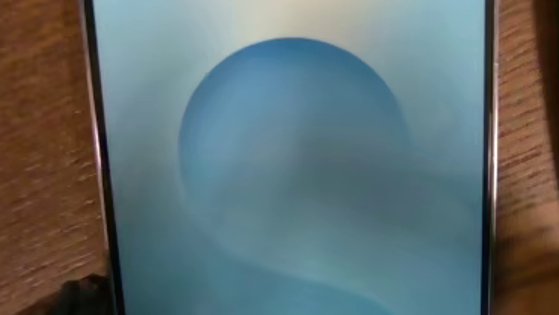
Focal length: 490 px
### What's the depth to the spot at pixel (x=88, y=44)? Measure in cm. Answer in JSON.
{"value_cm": 9.4}

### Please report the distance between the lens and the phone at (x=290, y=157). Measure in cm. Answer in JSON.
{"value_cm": 9.2}

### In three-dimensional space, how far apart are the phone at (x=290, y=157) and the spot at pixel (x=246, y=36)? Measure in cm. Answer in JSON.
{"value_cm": 2.3}

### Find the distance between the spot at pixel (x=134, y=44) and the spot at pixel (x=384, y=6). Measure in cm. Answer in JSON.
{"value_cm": 4.5}

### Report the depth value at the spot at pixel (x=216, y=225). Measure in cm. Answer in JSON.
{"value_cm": 9.7}

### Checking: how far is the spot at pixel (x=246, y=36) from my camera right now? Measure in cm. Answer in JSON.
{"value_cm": 8.8}

